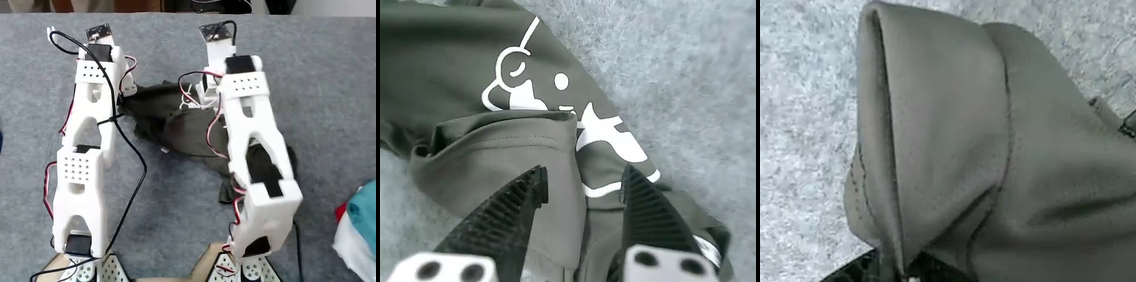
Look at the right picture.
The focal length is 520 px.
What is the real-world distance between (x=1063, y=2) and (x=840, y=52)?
2.70 inches

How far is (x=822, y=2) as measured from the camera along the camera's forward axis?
6.10 inches

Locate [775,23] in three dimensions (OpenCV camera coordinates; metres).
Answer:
(-0.051, -0.035, 0.155)

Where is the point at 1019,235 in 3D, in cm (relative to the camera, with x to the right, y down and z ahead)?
(2.2, 2.9, 16.0)

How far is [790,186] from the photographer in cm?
16.7

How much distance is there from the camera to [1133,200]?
0.523ft

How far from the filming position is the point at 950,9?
160mm

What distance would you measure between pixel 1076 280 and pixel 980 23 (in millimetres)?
86

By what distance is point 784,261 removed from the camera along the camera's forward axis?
0.172 m

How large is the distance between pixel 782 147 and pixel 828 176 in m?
0.017

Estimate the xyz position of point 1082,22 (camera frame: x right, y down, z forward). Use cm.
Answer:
(4.1, -3.6, 16.5)

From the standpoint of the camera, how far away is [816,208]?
0.556ft

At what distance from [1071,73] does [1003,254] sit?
61mm

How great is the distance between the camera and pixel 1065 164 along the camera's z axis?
0.505 ft

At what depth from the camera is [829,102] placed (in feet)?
0.532

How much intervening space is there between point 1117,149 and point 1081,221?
24 millimetres

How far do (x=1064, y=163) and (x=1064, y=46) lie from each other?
0.124ft

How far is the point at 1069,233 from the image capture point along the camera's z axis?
0.162 m
